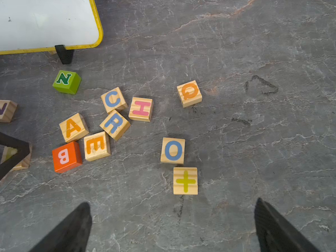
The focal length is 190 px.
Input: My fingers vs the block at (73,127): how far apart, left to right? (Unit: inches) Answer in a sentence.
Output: The left-right offset of the block at (73,127) with respect to the end effector is 5.5 in left.
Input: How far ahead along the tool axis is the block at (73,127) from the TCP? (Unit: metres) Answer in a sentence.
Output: The block at (73,127) lies ahead of the gripper tips, along the gripper axis, by 0.166 m.
